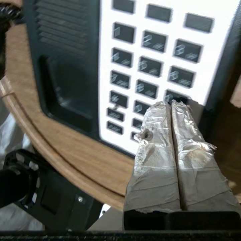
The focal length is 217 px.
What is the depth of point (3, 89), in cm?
26.6
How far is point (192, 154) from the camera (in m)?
0.089
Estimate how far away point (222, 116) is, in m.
0.161
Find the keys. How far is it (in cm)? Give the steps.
Pixel: (150, 63)
Endpoints: (138, 63), (160, 70)
Apparent size = sqrt((160 - 138)^2 + (70 - 63)^2) = 23 px
Real size: about 1.5 cm
Depth = focal length * real size / apparent size = 217 * 1.5 / 23 = 14.2 cm
